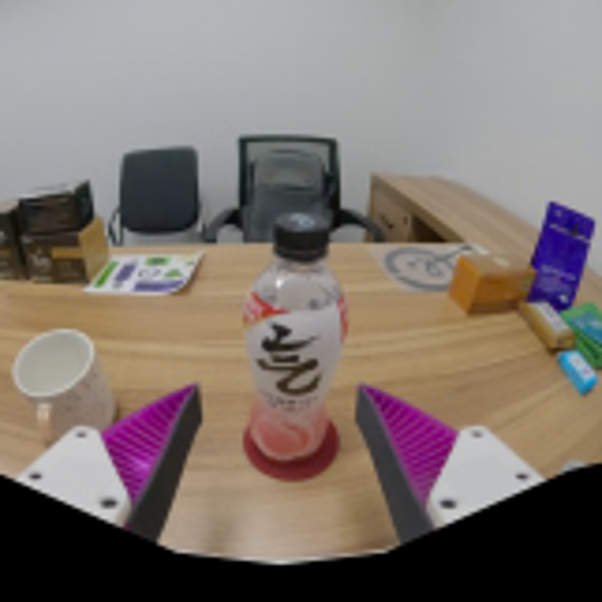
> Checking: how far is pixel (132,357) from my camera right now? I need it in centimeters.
36.4
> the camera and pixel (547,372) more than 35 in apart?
no
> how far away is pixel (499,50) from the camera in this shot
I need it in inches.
33.2
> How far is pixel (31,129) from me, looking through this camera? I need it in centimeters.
115.2
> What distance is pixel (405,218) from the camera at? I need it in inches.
43.1
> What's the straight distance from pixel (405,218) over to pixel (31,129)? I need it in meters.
1.999
